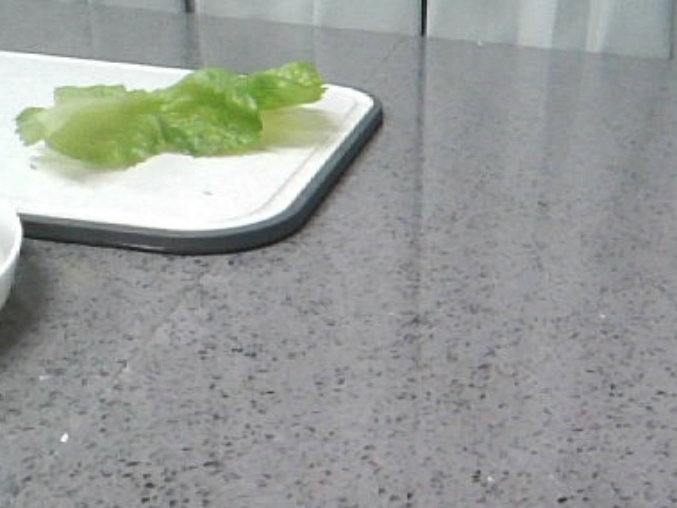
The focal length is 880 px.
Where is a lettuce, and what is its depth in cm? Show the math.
Position in the image: (206, 115)
Endpoints: (21, 137), (320, 97)
Span in the image = √((320 - 21)² + (137 - 97)²) = 302 px
Actual span ≈ 14.2 cm
Depth = focal length · actual span / span in the image = 880 · 14.2 / 302 = 41.4 cm
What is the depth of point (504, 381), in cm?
27.8
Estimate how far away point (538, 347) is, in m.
0.297
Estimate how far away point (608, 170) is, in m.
0.465
